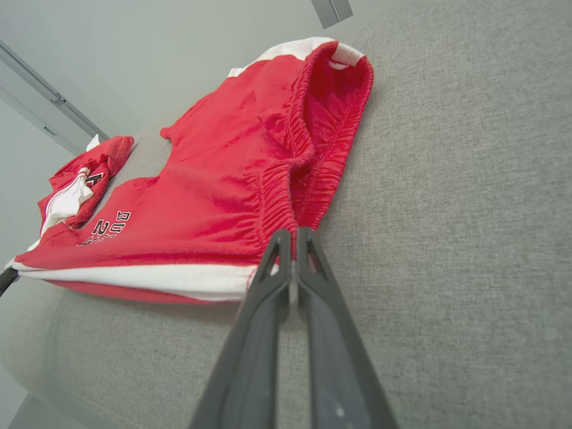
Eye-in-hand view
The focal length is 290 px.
Quick one: the spot at (79, 258) or the spot at (78, 55), which is farther out from the camera?
spot at (78, 55)
At what distance from the camera does the spot at (106, 413) appear (inches)?
8
Does the spot at (195, 65) fall at a range of less than 10 inches from the camera? True or false?
false
